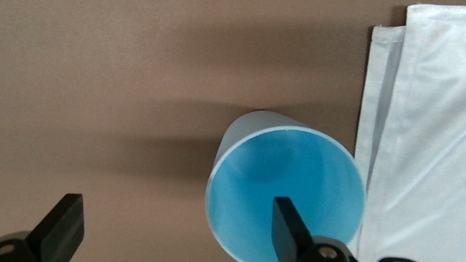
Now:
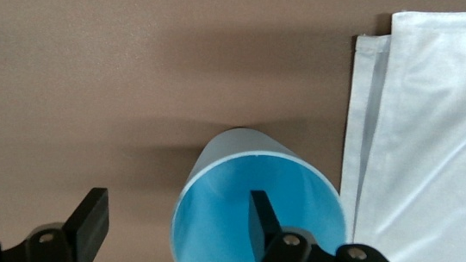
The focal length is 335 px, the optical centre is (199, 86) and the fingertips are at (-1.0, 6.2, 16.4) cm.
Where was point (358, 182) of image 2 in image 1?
[370, 163]
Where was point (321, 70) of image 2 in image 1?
[338, 58]
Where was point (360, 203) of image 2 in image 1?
[371, 183]
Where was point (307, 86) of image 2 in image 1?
[324, 73]
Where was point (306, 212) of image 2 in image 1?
[325, 190]
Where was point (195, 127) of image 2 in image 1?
[217, 109]
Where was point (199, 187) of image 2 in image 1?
[223, 164]
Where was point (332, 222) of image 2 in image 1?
[351, 199]
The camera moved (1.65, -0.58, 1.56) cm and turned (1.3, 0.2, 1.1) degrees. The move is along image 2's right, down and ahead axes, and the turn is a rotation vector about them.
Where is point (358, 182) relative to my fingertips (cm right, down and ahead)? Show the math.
In image 1: (370, 163)
Lens distortion: small
Without the rotation = (370, 163) rotated by (-1.3, -0.2, -1.1) degrees = (371, 168)
Parallax in y = 168 − 182 = -14 px
Pixels from centre = 168 − 86 = 82 px
Depth = (focal length × move down − pixels from centre × move ahead) ÷ parallax = (335 × (-0.58) − 82 × 1.56) ÷ (-14) = (-194.3 − 127.92) ÷ (-14) = -322.22 ÷ (-14) = 23.0 cm
Right of the camera ≈ 11.1 cm
Down from the camera ≈ 6.6 cm
From the fingertips = (right, down, depth) − fingertips = (11.1, 6.6, 23.0) − (-1.0, 6.2, 16.4) = (12.1, 0.4, 6.6) cm
Is that point where the fingertips would close? no
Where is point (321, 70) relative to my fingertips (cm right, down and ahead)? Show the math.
In image 1: (338, 58)
Lens distortion: small
Without the rotation = (338, 58) rotated by (-1.3, -0.2, -1.1) degrees = (336, 63)
Parallax in x = 336 − 321 = 15 px
Pixels from centre = 336 − 199 = 137 px
Depth = (focal length × move right − pixels from centre × move ahead) ÷ parallax = (335 × 1.65 − 137 × 1.56) ÷ 15 = (552.75 − 213.72) ÷ 15 = 339.03 ÷ 15 = 22.6 cm
Right of the camera = (x − centre x) × depth ÷ focal length = (321 − 199) × 22.6 ÷ 335 = 8.2 cm
Down from the camera = (y − centre y) × depth ÷ focal length = (70 − 86) × 22.6 ÷ 335 = -1.1 cm
From the fingertips = (right, down, depth) − fingertips = (8.2, -1.1, 22.6) − (-1.0, 6.2, 16.4) = (9.2, -7.3, 6.2) cm
Is that point where the fingertips would close? no
